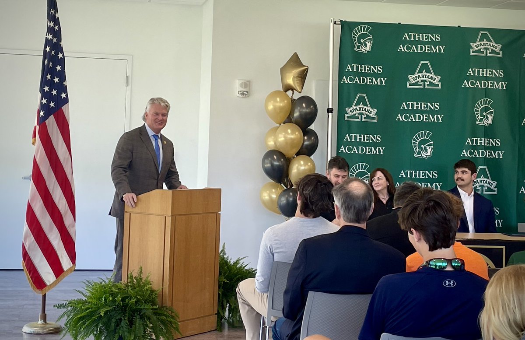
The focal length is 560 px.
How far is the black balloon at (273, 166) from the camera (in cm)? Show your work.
Endpoints: (276, 149), (276, 182)
Real size ≈ 36.1 cm
Size in pixels = 182 − 149 = 33 px
Distance = focal length × real size / size in pixels = 560 × 36.1 / 33 = 612.6 cm
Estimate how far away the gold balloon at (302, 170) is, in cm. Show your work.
Endpoints: (288, 177), (313, 160)
Real size ≈ 32.1 cm
Size in pixels = √((313 − 288)² + (177 − 160)²) = 30 px
Distance = focal length × real size / size in pixels = 560 × 32.1 / 30 = 599.2 cm
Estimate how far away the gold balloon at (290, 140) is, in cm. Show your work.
Endpoints: (289, 123), (289, 158)
Real size ≈ 37.3 cm
Size in pixels = 158 − 123 = 35 px
Distance = focal length × real size / size in pixels = 560 × 37.3 / 35 = 596.8 cm
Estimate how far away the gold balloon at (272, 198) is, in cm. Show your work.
Endpoints: (273, 181), (273, 213)
Real size ≈ 35.0 cm
Size in pixels = 213 − 181 = 32 px
Distance = focal length × real size / size in pixels = 560 × 35.0 / 32 = 612.5 cm
